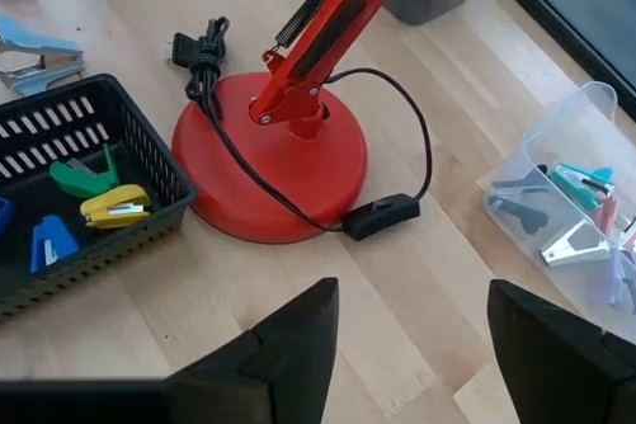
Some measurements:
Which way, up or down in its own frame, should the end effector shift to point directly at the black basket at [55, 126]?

Up.

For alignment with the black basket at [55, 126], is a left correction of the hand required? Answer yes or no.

Yes.

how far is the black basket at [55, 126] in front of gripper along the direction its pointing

17.7 cm.

